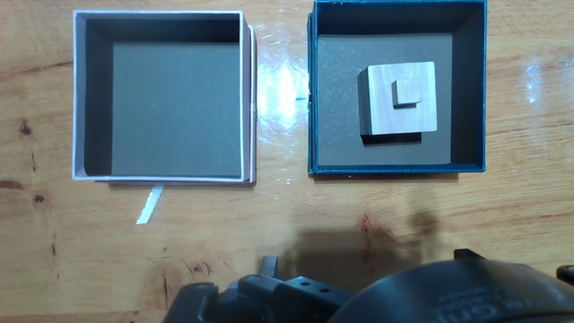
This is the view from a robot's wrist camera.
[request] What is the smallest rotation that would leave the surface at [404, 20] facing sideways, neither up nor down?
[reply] Approx. 4°.
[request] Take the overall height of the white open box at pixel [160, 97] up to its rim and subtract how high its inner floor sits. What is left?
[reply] Approx. 0.074 meters.
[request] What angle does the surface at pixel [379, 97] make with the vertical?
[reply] Approx. 85°.
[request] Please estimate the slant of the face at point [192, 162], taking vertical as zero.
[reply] Approx. 89°.
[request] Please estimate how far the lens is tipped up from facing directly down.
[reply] Approx. 1°.
